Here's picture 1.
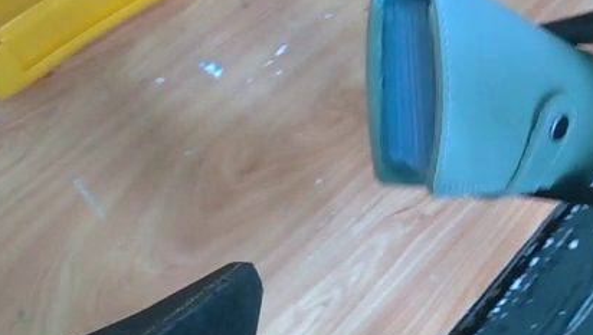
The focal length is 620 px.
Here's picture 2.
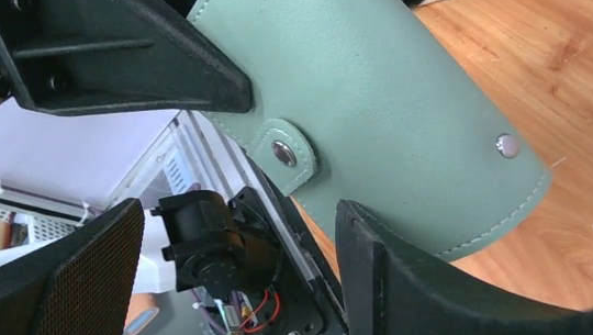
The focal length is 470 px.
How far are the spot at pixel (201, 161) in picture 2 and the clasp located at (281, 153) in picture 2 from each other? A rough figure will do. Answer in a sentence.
The distance from the spot at pixel (201, 161) in picture 2 to the clasp located at (281, 153) in picture 2 is 529mm.
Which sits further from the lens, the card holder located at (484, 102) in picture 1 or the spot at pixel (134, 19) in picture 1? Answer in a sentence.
Between the card holder located at (484, 102) in picture 1 and the spot at pixel (134, 19) in picture 1, the one that lies farther from the camera is the spot at pixel (134, 19) in picture 1.
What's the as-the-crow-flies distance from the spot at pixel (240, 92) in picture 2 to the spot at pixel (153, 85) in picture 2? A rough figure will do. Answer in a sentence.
The estimated distance from the spot at pixel (153, 85) in picture 2 to the spot at pixel (240, 92) in picture 2 is 34mm.
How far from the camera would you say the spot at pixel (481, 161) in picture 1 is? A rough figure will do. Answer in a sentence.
The camera is separated from the spot at pixel (481, 161) in picture 1 by 200mm.
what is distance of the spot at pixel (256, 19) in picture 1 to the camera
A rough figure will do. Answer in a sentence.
The depth of the spot at pixel (256, 19) in picture 1 is 371mm.
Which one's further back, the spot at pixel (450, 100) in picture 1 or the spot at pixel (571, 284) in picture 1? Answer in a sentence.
Ranking the spot at pixel (450, 100) in picture 1 and the spot at pixel (571, 284) in picture 1 by depth, the farther comes out as the spot at pixel (571, 284) in picture 1.
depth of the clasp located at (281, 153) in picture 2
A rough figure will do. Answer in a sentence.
In camera coordinates, the clasp located at (281, 153) in picture 2 has a depth of 145mm.
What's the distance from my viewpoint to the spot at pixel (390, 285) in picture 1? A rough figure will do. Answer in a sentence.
In camera coordinates, the spot at pixel (390, 285) in picture 1 has a depth of 392mm.
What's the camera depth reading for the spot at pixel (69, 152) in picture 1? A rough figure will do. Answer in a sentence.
From where the picture was taken, the spot at pixel (69, 152) in picture 1 is about 334mm away.
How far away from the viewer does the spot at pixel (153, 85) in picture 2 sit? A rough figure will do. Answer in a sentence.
The distance between the lens and the spot at pixel (153, 85) in picture 2 is 153mm.
